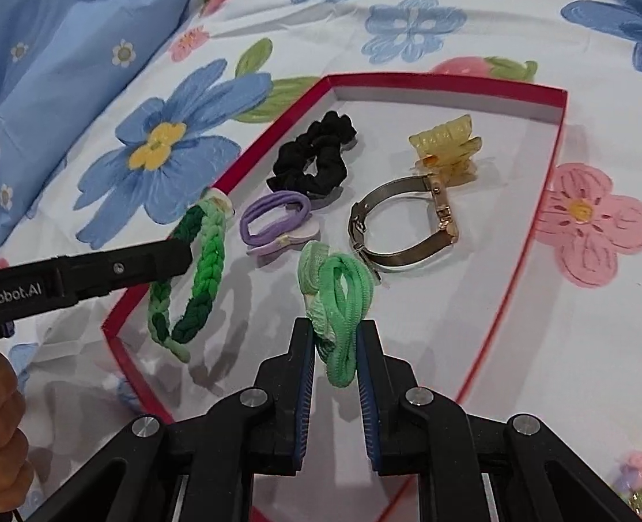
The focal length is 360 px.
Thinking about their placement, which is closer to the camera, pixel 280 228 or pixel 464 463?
pixel 464 463

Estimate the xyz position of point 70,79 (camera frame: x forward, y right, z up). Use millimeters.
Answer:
(424, -425, 293)

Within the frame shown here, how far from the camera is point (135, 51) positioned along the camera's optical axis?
1.548 feet

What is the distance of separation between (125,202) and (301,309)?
0.819 ft

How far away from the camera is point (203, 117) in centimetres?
34.7

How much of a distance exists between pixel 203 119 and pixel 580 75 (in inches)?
14.31

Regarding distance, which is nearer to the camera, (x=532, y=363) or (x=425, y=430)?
(x=425, y=430)

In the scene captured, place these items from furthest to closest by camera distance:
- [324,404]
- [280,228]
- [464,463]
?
[280,228]
[324,404]
[464,463]

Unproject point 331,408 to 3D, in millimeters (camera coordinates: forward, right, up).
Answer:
(155, 5, -69)

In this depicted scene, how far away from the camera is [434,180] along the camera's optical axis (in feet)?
0.59

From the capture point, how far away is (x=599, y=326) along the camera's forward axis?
125 mm

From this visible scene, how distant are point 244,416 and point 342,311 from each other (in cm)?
6.2

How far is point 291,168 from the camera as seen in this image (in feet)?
0.79

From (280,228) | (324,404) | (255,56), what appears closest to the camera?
(324,404)

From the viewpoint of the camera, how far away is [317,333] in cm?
12.3

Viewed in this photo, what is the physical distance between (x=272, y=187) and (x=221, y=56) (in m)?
0.29

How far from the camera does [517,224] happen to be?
168 mm

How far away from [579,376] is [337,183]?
18.1 cm

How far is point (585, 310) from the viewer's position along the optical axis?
132 mm

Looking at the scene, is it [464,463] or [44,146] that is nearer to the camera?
[464,463]

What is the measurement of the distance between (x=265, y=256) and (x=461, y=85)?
18.5cm

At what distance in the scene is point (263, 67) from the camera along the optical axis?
1.170 feet

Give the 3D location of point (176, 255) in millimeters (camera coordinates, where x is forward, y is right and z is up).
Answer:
(164, -71, 2)
